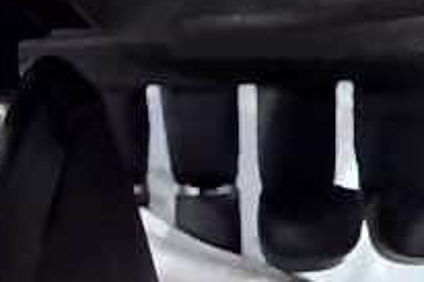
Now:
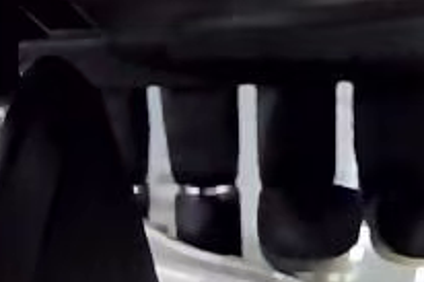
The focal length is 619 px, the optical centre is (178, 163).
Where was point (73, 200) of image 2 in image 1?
on the gripper
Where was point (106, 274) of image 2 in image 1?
on the gripper
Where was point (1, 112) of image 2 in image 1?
on the gripper
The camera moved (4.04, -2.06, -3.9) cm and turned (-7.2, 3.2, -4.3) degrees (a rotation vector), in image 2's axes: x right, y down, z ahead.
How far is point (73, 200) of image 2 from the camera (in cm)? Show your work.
Match in image 1: it moves with the camera, so can't triangulate
Depth ≈ 6.7 cm
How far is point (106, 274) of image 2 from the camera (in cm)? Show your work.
Match in image 1: it moves with the camera, so can't triangulate
Depth ≈ 7.3 cm
